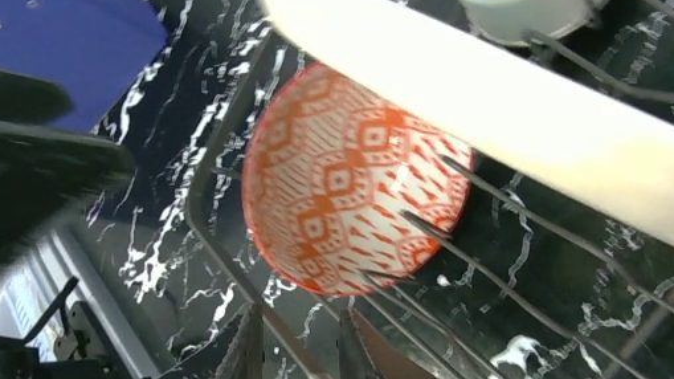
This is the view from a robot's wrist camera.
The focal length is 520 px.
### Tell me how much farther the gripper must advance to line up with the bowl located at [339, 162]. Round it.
Roughly 14 cm

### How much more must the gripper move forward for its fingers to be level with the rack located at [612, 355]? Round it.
Roughly 4 cm

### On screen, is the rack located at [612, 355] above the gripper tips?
No

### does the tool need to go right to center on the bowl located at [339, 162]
Yes

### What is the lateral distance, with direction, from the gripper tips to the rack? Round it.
15 cm to the right

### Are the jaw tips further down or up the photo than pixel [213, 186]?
Down

